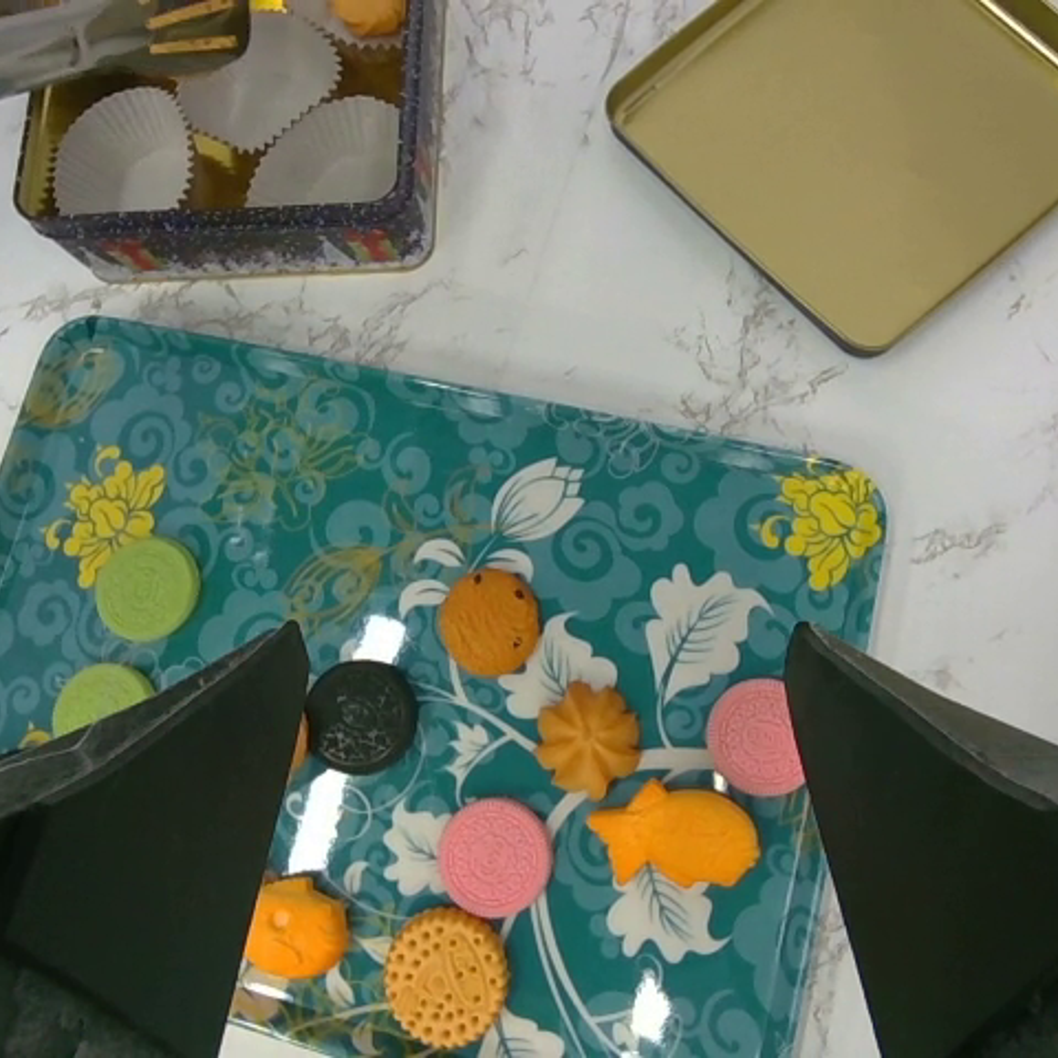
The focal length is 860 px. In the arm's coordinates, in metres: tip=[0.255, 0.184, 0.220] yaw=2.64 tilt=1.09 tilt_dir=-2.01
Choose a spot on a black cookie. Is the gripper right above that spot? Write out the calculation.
Black cookie: at (362, 706)
Going straight down, the gripper lands at: (602, 692)
Offset right in the picture ~ -0.094 m
Offset up in the picture ~ -0.005 m
Picture right, in the arm's axes = (cos(yaw), sin(yaw)) = (cos(2.64), sin(2.64)) = (-0.877, 0.481)
Picture up, in the arm's axes = (-sin(yaw), cos(yaw)) = (-0.481, -0.877)
Move = offset right * picture right + offset up * picture up = -0.094 * (-0.877, 0.481) + (-0.005) * (-0.481, -0.877) = (0.085, -0.041) m
Target = tip + move = (0.255, 0.184) + (0.085, -0.041) = (0.340, 0.143) m
Length of the move = sqrt(0.085**2 + (-0.041)**2) = 0.094 m
Lined up (within 0.02 m)? 0.094 >= 0.02, so no
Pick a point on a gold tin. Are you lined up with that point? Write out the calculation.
Gold tin: at (871, 144)
Going straight down, the gripper lands at: (602, 692)
Offset right in the picture ~ 0.125 m
Offset up in the picture ~ 0.240 m
Picture right, in the arm's axes = (cos(yaw), sin(yaw)) = (cos(2.64), sin(2.64)) = (-0.877, 0.481)
Picture up, in the arm's axes = (-sin(yaw), cos(yaw)) = (-0.481, -0.877)
Move = offset right * picture right + offset up * picture up = 0.125 * (-0.877, 0.481) + 0.240 * (-0.481, -0.877) = (-0.225, -0.150) m
Target = tip + move = (0.255, 0.184) + (-0.225, -0.150) = (0.030, 0.034) m
Length of the move = sqrt((-0.225)**2 + (-0.150)**2) = 0.270 m
Lined up (within 0.02 m)? 0.270 >= 0.02, so no
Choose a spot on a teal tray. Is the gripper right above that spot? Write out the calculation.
Teal tray: at (331, 490)
Going straight down, the gripper lands at: (602, 692)
Offset right in the picture ~ -0.115 m
Offset up in the picture ~ 0.087 m
Picture right, in the arm's axes = (cos(yaw), sin(yaw)) = (cos(2.64), sin(2.64)) = (-0.877, 0.481)
Picture up, in the arm's axes = (-sin(yaw), cos(yaw)) = (-0.481, -0.877)
Move = offset right * picture right + offset up * picture up = -0.115 * (-0.877, 0.481) + 0.087 * (-0.481, -0.877) = (0.059, -0.132) m
Target = tip + move = (0.255, 0.184) + (0.059, -0.132) = (0.314, 0.052) m
Length of the move = sqrt(0.059**2 + (-0.132)**2) = 0.145 m
Lined up (within 0.02 m)? 0.145 >= 0.02, so no
